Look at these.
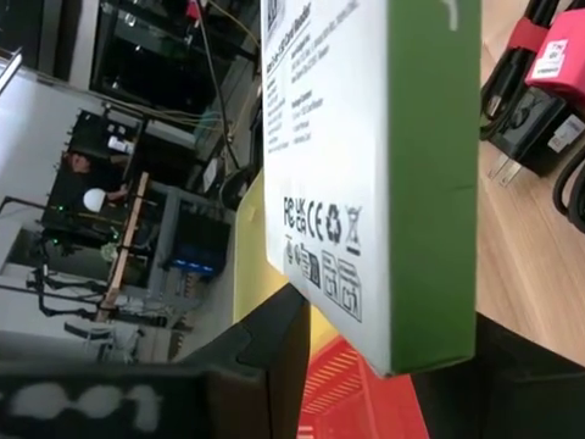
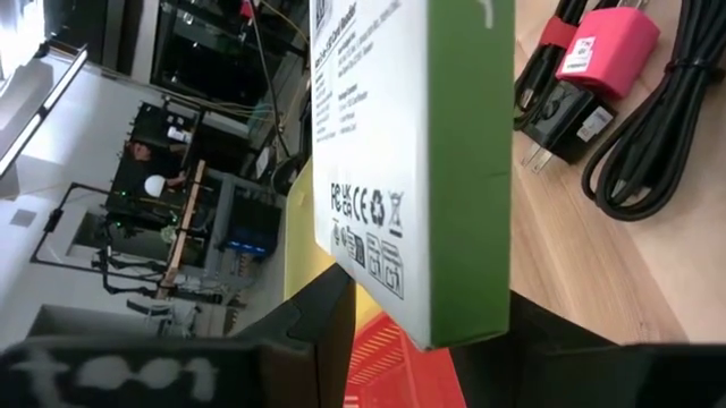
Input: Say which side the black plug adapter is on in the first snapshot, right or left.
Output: right
